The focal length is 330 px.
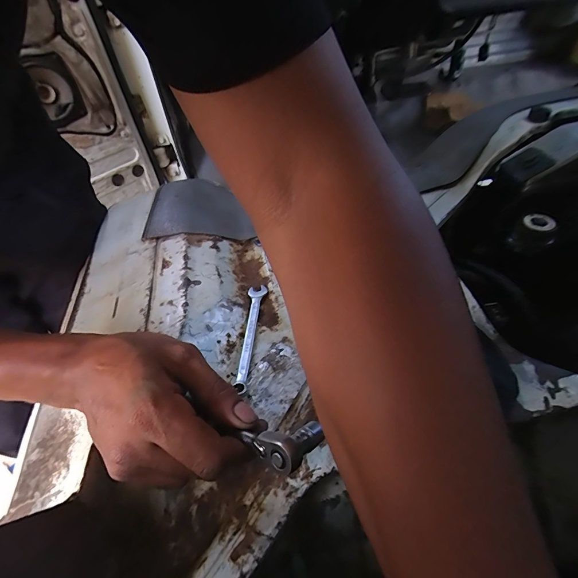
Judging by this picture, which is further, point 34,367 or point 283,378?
point 283,378

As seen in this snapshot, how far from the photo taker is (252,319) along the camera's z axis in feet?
1.15

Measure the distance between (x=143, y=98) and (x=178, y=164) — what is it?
7.25 inches

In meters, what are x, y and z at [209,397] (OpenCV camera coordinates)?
(-0.051, 0.069, 0.208)

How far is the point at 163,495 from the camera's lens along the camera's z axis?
23.8 centimetres

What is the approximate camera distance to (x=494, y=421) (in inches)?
4.71

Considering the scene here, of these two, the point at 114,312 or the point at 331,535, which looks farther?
the point at 114,312

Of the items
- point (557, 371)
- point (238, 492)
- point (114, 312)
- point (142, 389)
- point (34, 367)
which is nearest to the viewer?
point (142, 389)

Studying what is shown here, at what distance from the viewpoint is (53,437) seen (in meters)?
0.27

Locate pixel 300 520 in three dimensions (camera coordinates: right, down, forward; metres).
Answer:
(0.009, 0.178, 0.250)

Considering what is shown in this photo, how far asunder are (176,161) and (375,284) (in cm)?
100.1

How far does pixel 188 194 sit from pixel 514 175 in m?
0.45

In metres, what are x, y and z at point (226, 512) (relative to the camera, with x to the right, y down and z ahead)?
(-0.046, 0.166, 0.240)

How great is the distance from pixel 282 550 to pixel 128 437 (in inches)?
6.33

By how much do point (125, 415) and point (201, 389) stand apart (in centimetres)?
4.6

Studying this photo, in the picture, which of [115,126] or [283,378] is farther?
[115,126]

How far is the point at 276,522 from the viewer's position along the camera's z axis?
0.22 meters

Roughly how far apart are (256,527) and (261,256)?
0.29 metres

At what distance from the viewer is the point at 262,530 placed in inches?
8.60

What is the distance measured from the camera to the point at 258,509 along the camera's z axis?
0.23 m

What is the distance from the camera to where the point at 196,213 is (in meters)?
0.46

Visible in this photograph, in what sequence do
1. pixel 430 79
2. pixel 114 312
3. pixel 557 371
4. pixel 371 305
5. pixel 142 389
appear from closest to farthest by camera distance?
1. pixel 371 305
2. pixel 142 389
3. pixel 557 371
4. pixel 114 312
5. pixel 430 79

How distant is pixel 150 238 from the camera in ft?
1.37
